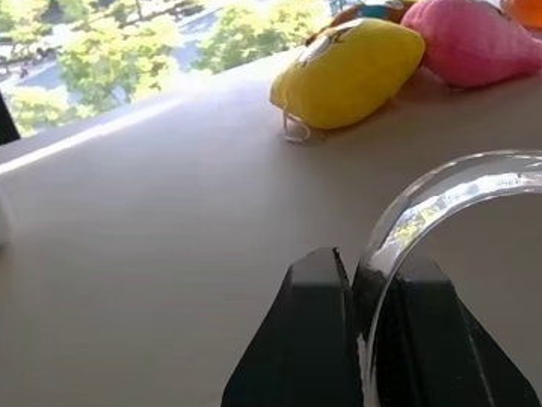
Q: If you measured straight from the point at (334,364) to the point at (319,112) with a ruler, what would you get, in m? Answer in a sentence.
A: The distance of the point at (334,364) from the point at (319,112) is about 0.320m.
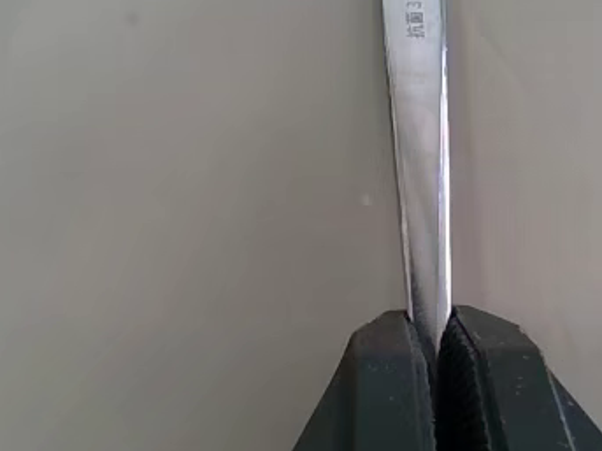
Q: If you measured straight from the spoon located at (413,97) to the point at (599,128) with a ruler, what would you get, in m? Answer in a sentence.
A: The distance of the spoon located at (413,97) from the point at (599,128) is about 0.030m.
